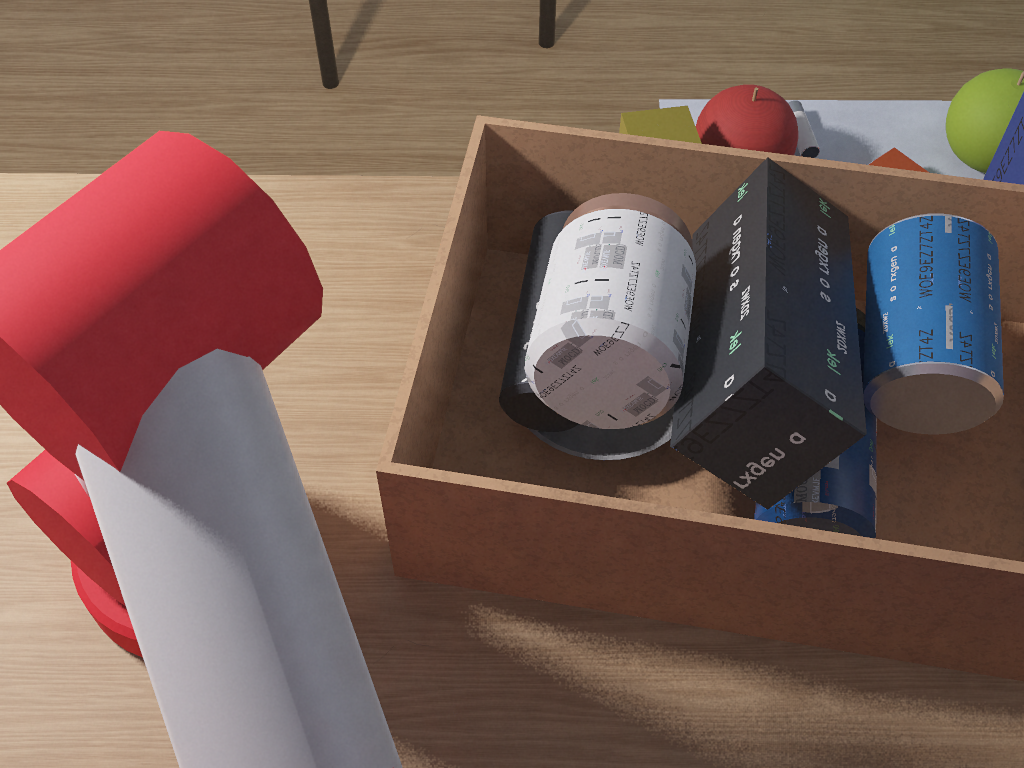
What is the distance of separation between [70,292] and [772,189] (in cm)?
42.9

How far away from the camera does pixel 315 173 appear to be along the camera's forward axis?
1.876 m

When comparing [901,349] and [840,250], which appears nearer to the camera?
[901,349]

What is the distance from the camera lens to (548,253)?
0.722 metres

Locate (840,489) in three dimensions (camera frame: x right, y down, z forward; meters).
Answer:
(0.178, 0.057, 0.644)

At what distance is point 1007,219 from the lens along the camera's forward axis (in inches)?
28.33

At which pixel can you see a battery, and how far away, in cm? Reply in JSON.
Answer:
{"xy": [805, 132], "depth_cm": 87.9}

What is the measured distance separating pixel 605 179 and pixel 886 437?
23.9 cm

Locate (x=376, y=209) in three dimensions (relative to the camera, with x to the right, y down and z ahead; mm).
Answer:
(-98, -126, 854)

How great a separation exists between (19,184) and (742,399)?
1.892ft

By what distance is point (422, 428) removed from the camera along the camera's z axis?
671 millimetres

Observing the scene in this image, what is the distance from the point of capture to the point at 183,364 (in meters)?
0.407

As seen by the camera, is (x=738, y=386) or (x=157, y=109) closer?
(x=738, y=386)

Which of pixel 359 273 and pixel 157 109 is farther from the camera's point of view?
pixel 157 109

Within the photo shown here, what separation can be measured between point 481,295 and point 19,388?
42.4cm

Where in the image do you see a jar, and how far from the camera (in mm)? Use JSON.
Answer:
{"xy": [614, 314], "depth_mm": 589}

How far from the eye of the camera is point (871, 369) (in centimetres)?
66.1

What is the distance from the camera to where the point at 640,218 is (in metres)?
0.639

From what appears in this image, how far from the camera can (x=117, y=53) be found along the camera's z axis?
203.8 centimetres
